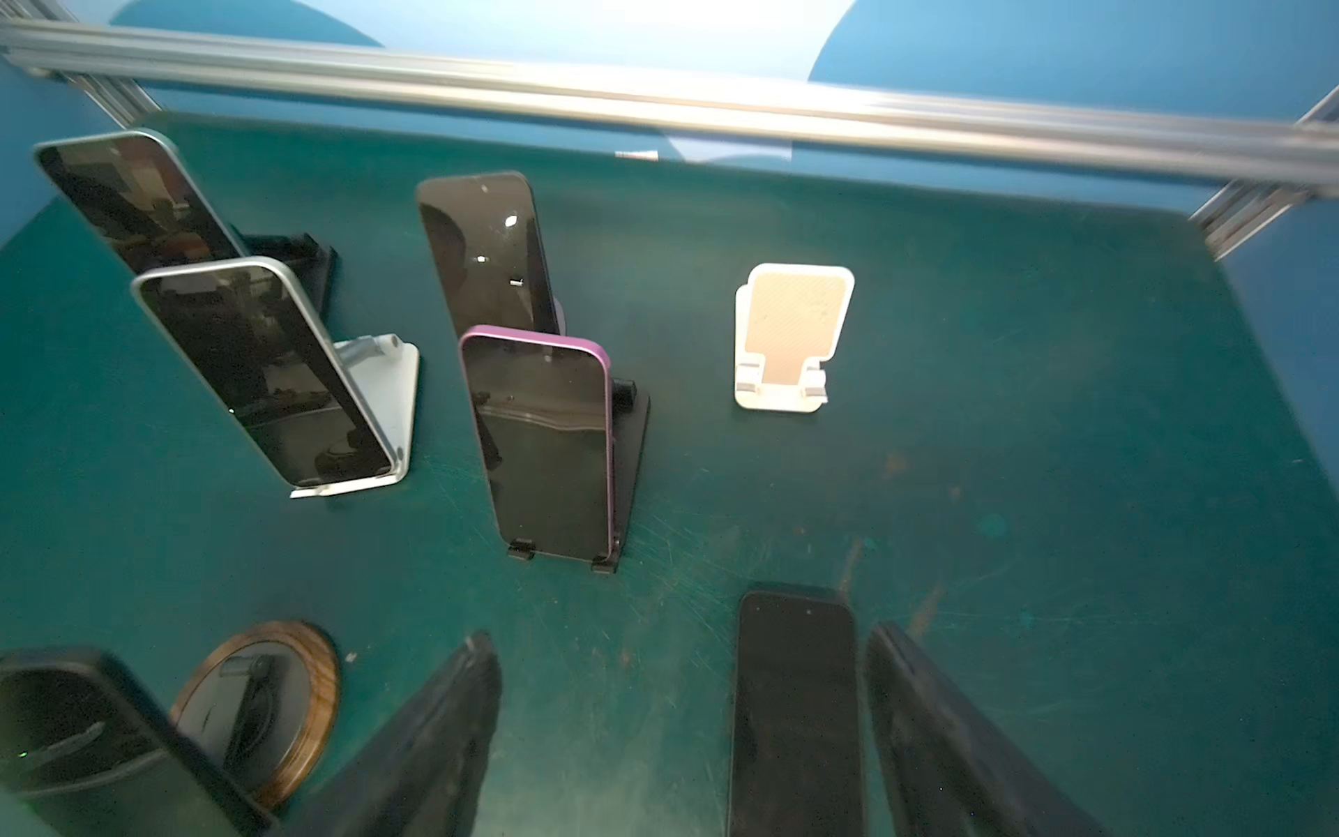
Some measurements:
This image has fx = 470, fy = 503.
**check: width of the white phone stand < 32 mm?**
No.

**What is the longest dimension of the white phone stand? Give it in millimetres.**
About 107 mm.

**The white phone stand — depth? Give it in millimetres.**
About 322 mm.

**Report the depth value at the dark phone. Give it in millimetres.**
About 266 mm.

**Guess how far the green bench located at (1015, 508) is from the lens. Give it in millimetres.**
About 320 mm.

